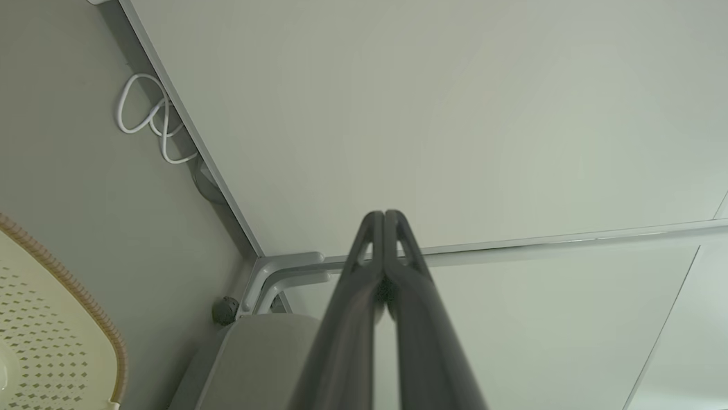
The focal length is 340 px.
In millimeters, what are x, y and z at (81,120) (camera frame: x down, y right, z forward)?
(-140, -465, 580)

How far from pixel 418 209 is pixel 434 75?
0.32m

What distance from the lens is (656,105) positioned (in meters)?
0.60

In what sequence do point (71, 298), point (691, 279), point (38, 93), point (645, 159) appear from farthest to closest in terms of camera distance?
point (691, 279) > point (645, 159) > point (38, 93) > point (71, 298)

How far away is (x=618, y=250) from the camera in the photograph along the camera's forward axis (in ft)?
2.66

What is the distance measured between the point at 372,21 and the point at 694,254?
3.237ft

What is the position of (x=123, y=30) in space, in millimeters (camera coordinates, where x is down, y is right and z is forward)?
(-323, -442, 638)

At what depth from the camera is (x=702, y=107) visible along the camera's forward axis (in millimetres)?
586

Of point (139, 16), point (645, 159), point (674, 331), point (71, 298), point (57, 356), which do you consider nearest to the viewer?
point (71, 298)

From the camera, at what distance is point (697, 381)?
1137 millimetres

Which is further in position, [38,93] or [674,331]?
[674,331]

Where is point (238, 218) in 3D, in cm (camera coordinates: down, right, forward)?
(3.4, -30.8, 87.5)

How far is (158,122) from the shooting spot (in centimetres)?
74.2

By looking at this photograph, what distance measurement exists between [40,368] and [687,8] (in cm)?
108.0

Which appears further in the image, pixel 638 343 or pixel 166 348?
pixel 638 343

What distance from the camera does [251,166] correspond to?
0.77m

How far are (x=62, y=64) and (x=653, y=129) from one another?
1.08 meters

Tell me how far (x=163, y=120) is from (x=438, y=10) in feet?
1.99

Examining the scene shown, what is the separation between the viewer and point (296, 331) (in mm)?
714

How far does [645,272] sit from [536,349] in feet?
1.43

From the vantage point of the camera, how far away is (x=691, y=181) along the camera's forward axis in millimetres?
683

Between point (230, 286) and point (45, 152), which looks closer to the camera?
point (45, 152)

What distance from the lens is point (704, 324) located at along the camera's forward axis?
943 mm
